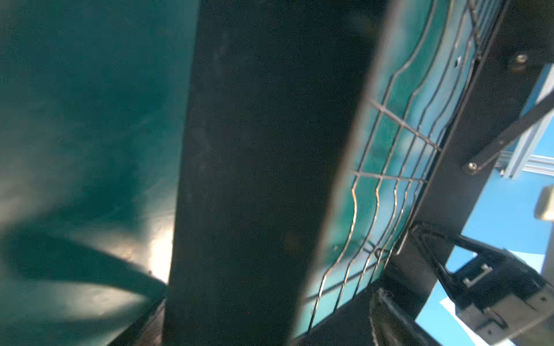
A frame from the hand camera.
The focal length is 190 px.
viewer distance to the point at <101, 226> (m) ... 0.070
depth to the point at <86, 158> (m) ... 0.062
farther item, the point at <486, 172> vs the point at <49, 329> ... point at <486, 172>
